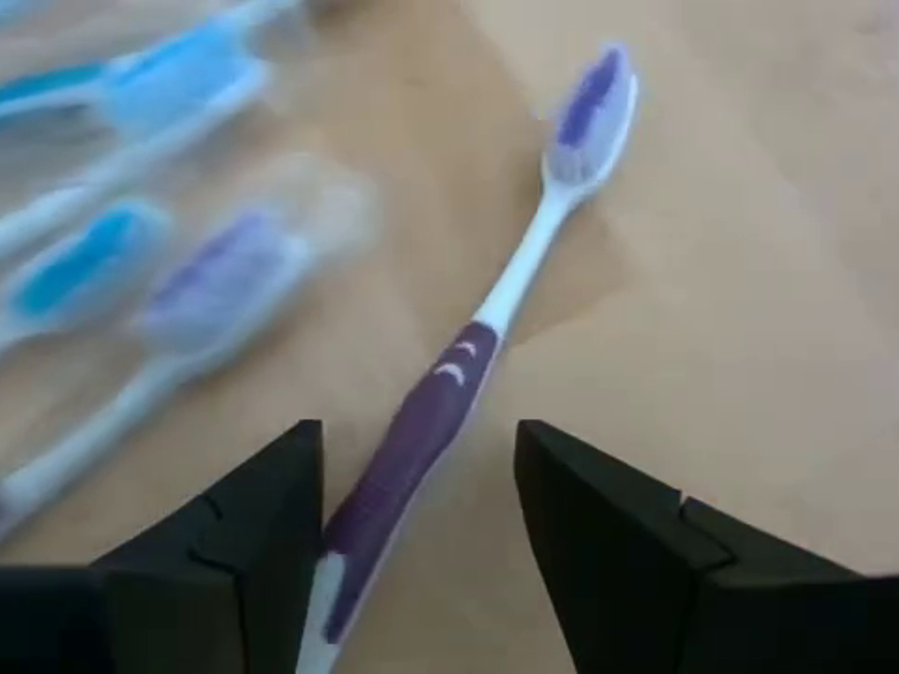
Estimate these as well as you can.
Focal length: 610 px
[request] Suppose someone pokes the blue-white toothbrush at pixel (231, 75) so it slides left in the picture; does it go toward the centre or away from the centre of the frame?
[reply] away from the centre
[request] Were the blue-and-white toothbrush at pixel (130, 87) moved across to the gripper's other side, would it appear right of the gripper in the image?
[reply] yes
